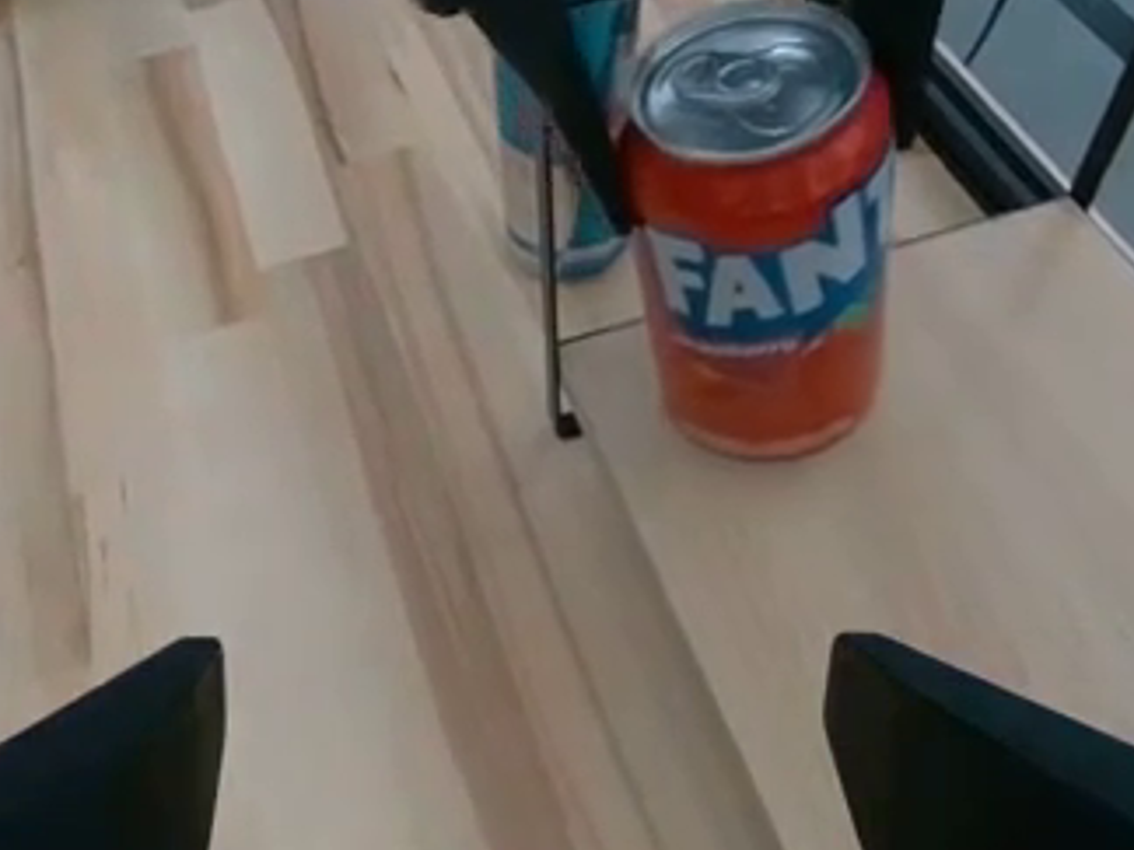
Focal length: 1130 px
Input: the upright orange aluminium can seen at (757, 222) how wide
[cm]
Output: The upright orange aluminium can seen at (757, 222): about 6.1 cm.
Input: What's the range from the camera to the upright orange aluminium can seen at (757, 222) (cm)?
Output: I'd say 25.6 cm.
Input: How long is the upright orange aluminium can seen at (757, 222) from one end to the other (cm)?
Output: It's 12.3 cm long.
